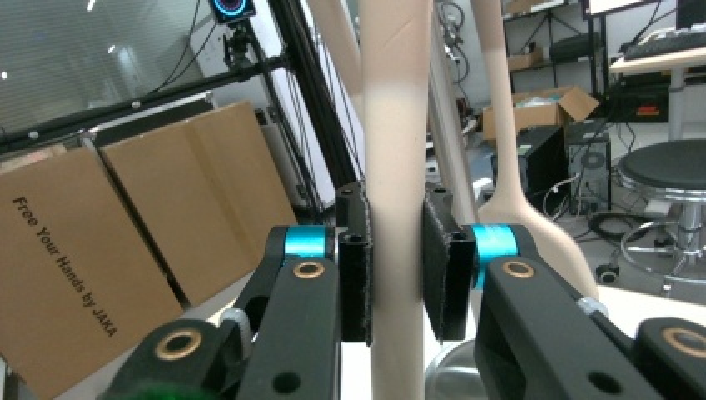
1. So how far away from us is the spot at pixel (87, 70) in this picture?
220.5 centimetres
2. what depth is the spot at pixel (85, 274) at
155.6 centimetres
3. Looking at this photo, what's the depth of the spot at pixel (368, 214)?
9.1 centimetres
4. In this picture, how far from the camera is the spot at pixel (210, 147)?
185.7 centimetres
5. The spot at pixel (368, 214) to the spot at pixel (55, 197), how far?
184.3 centimetres
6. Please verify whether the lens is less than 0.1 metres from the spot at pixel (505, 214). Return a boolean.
False
